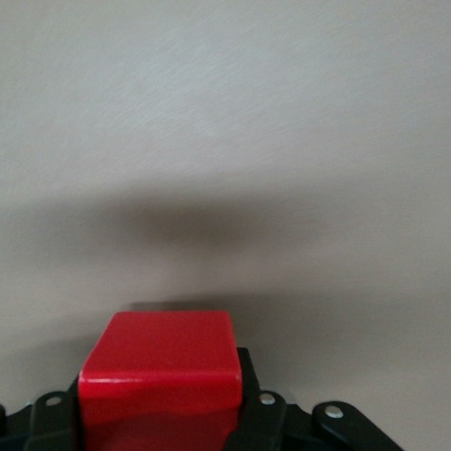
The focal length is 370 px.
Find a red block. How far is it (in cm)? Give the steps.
Location: (162, 375)
Edge pixels: (79, 381), (241, 381)
Apparent span = 241 − 79 = 162 px
Actual span ≈ 4.8 cm
Depth = focal length × actual span / apparent span = 370 × 4.8 / 162 = 11.0 cm
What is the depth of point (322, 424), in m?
0.102
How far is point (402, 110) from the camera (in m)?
0.148
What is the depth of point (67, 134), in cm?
15.0
